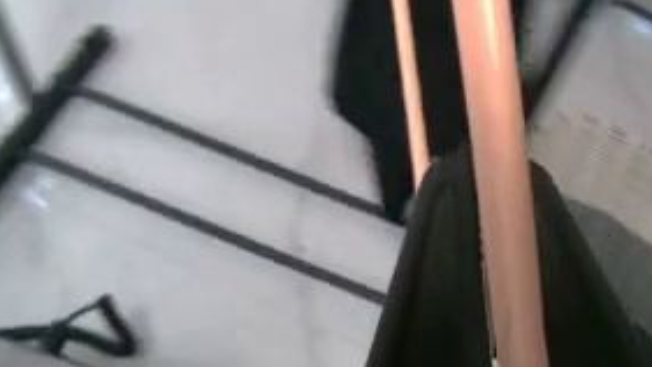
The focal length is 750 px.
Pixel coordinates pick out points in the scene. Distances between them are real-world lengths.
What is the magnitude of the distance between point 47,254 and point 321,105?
0.515 m

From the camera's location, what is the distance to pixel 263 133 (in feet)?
4.410

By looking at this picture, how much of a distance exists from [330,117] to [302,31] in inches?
8.17

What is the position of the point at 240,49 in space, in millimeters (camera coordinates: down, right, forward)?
(-247, -155, 1432)

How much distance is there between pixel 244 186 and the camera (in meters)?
1.288

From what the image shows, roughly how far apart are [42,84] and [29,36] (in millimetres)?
118

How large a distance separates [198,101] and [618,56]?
33.19 inches

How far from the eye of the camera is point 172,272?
1.206 m

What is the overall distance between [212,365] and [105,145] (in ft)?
1.395

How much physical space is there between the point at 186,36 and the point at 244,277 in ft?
1.631

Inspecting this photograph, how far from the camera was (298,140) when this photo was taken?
134.2cm

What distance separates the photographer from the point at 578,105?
1429mm

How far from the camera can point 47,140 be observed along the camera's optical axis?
130.4 centimetres

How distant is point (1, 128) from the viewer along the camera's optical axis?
1.310 meters

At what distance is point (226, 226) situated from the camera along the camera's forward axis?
1.250 metres

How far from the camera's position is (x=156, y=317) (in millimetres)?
1168

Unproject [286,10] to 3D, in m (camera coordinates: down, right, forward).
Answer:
(-0.335, -0.072, 1.488)

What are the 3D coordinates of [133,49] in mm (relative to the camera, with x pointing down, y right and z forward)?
(-241, -343, 1413)
